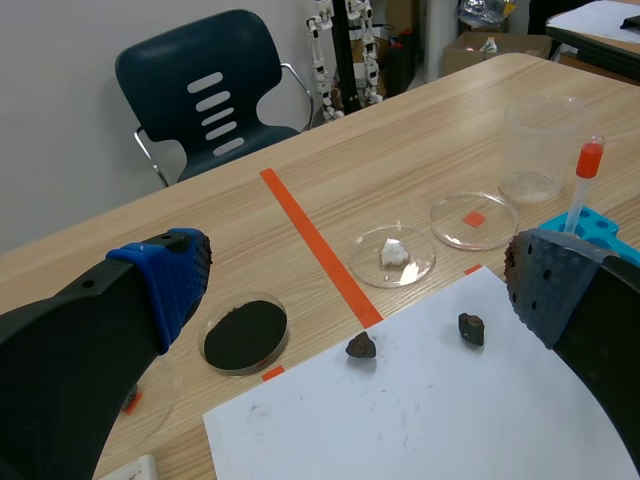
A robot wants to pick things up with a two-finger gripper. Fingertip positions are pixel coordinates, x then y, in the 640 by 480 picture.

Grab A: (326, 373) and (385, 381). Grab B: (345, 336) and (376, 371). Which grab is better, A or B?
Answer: B

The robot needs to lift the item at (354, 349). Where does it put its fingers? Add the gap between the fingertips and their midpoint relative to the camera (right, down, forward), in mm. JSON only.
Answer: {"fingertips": [[336, 357], [387, 346]], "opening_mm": 45, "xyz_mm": [33, 91, 341]}

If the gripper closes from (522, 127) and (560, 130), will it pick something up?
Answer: No

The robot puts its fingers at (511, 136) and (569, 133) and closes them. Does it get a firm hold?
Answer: No

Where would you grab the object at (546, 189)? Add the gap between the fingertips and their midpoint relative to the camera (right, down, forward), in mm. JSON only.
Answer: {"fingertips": [[496, 133], [590, 139]], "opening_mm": 90, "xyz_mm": [232, -118, 416]}

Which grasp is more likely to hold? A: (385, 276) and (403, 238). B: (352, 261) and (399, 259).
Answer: A

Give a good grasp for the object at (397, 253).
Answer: [[371, 257], [418, 253]]

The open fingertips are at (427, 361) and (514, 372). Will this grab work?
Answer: No

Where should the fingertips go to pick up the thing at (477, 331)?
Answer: [[446, 334], [495, 334]]

